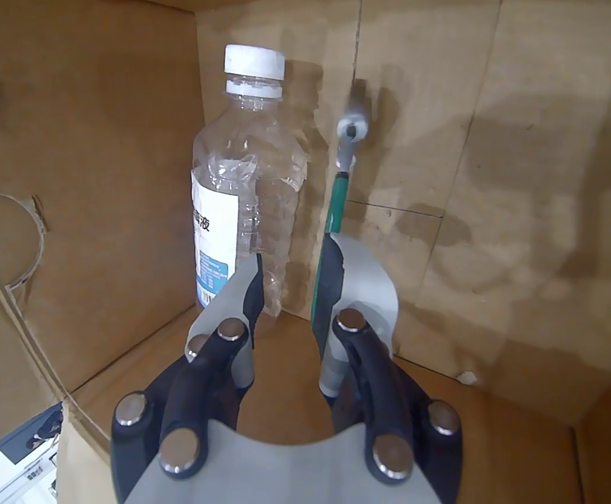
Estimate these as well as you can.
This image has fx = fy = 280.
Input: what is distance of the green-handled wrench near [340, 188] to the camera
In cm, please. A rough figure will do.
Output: 15 cm
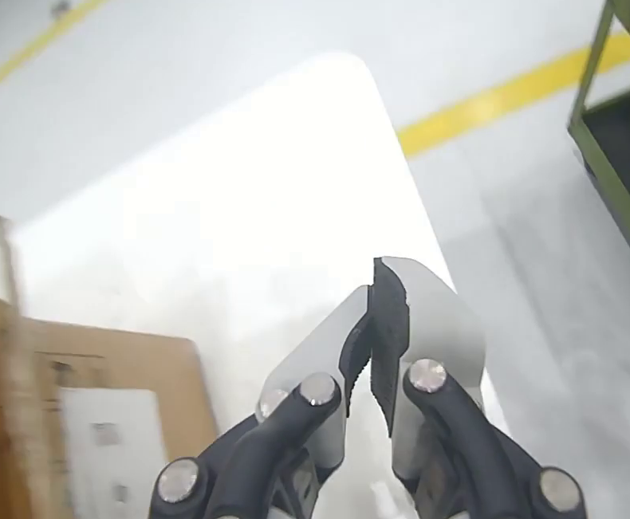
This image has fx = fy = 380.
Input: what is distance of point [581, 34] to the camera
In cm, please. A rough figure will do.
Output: 92 cm
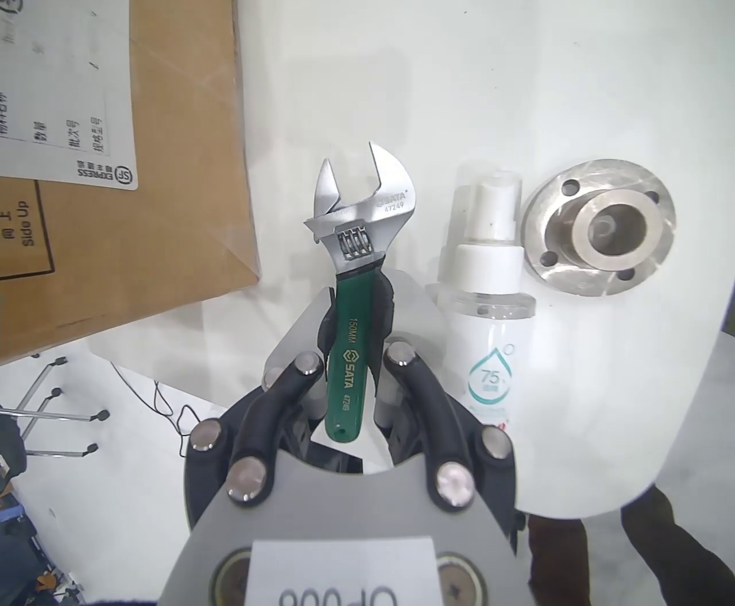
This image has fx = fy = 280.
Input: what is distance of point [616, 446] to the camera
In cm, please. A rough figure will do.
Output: 12 cm
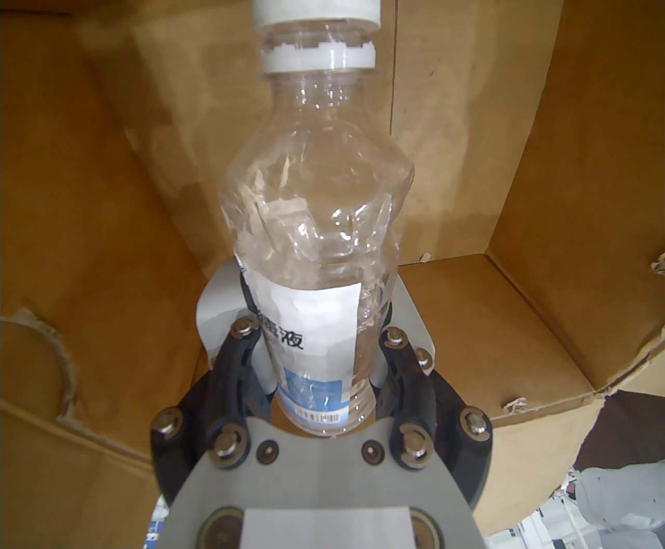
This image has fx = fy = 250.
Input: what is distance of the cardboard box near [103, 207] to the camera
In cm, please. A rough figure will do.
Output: 13 cm
